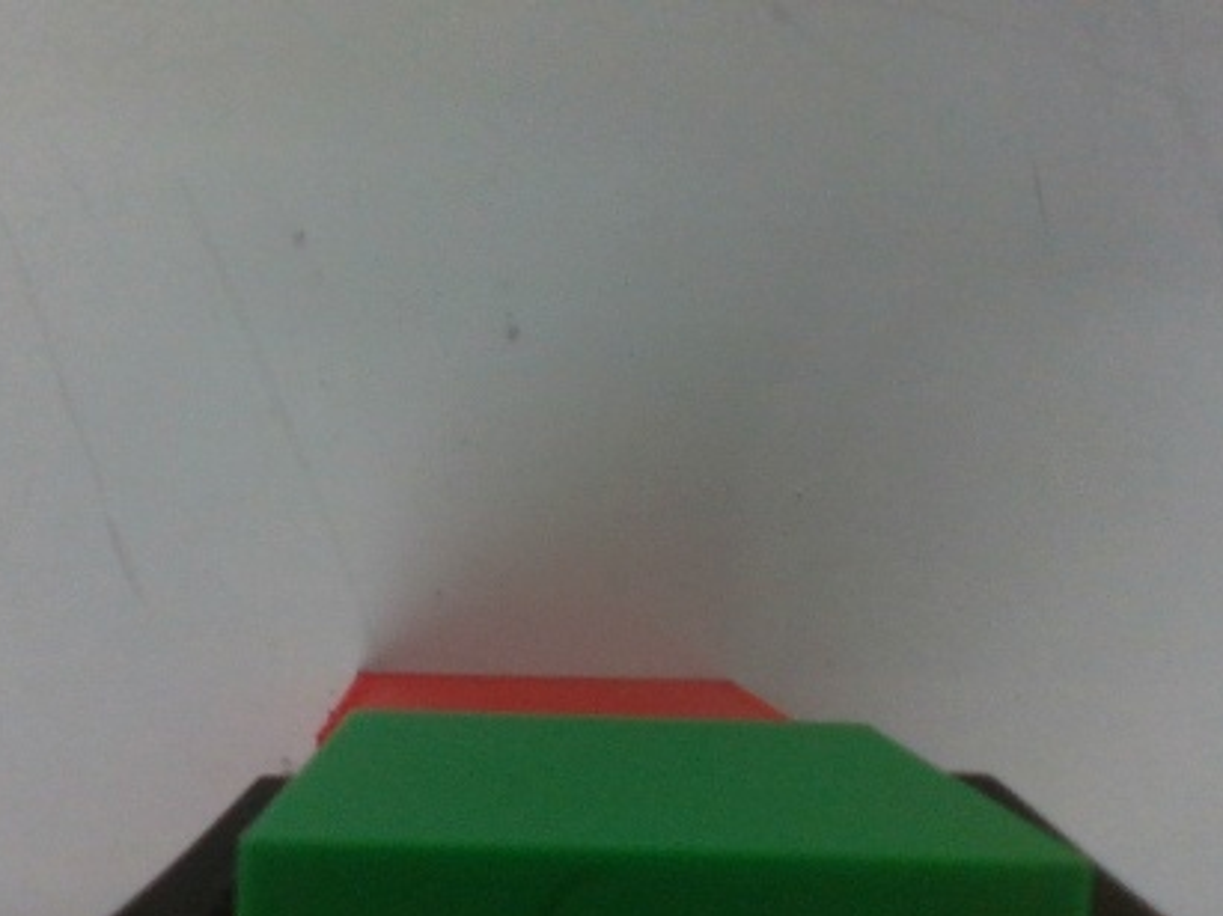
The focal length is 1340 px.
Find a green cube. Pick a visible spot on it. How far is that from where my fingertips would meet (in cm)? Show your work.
Where the fingertips would meet: pixel (611, 891), depth ≈ 11.9 cm
Green cube: pixel (551, 893), depth ≈ 8.2 cm
Ahead = object depth − fingertip depth = 8.2 − 11.9 = -3.7 cm
Right of the fingertips ≈ -0.6 cm
Down from the fingertips ≈ -1.0 cm
Total distance = √(ahead² + right² + down²) = √((-3.7)² + (-0.6)² + (-1.0)²) = 3.9 cm
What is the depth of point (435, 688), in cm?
17.1
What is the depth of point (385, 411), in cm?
17.1
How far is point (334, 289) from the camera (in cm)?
17.0
